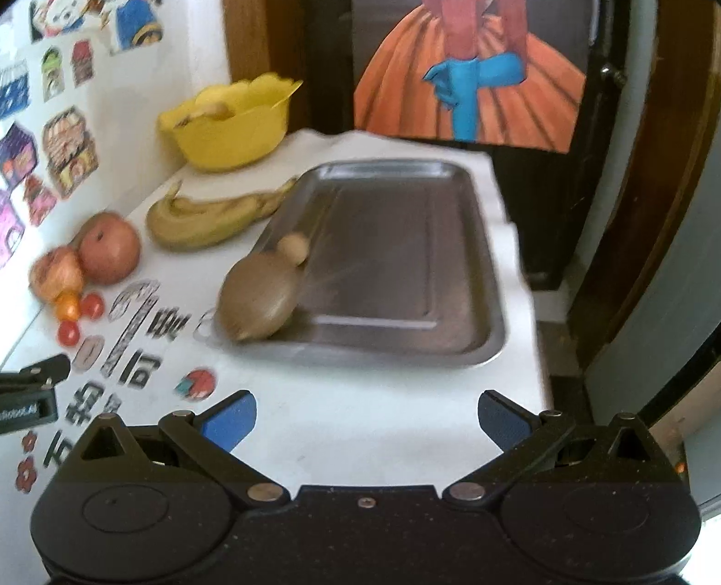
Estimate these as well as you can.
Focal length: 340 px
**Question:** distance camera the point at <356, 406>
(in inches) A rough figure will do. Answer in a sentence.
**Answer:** In camera coordinates, the point at <356, 406> has a depth of 8 in.

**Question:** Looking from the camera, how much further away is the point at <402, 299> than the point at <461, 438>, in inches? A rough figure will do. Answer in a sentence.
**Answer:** Behind the point at <461, 438>, at a greater camera distance, sits the point at <402, 299>, by 3 in.

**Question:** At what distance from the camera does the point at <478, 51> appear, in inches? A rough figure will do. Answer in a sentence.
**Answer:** The distance from the camera to the point at <478, 51> is 25 in.

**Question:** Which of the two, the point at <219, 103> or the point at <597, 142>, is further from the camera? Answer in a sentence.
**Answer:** Of the two, the point at <219, 103> and the point at <597, 142>, the farther is the point at <597, 142>.

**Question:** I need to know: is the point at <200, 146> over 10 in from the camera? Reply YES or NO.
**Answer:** YES

